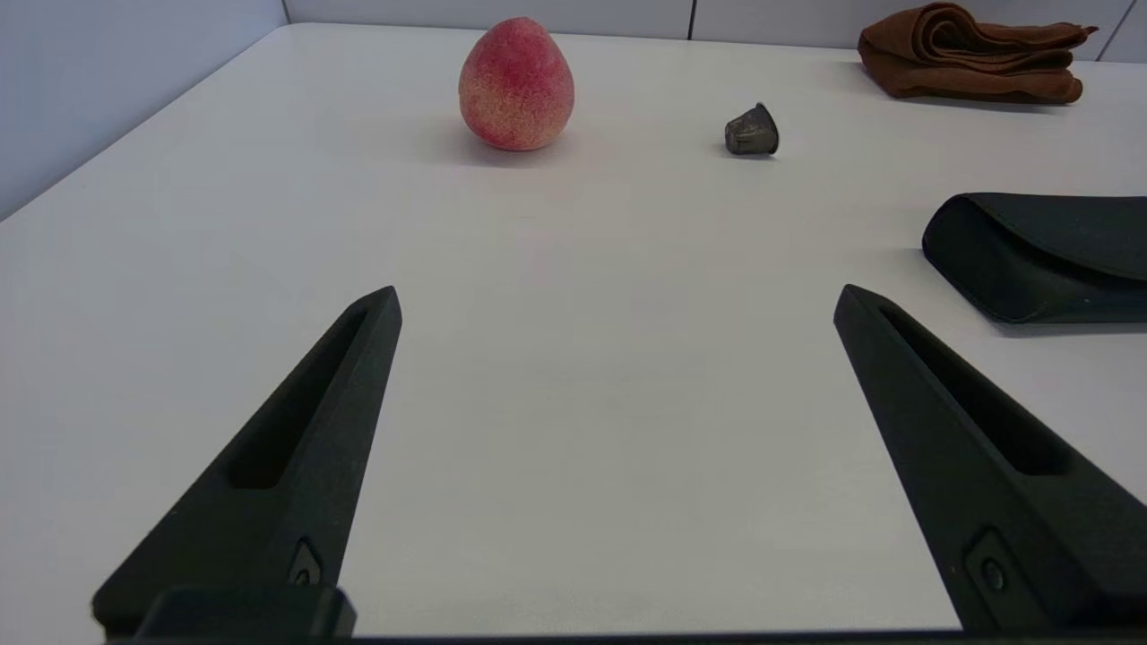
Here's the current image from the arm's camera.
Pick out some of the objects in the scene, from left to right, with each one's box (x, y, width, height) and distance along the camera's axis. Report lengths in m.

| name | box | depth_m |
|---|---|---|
| red peach | [459, 17, 115, 133] | 0.345 |
| brown folded cloth | [858, 3, 240, 101] | 0.469 |

